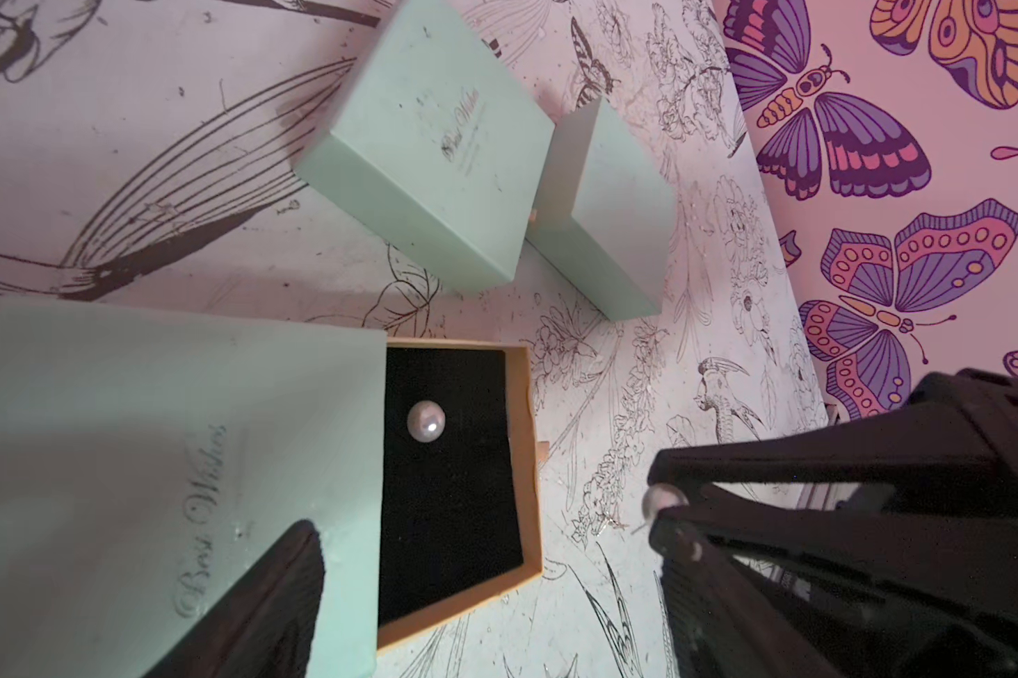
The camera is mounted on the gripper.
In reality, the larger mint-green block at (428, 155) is 3.5in wide.
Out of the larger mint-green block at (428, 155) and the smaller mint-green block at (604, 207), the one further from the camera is the smaller mint-green block.
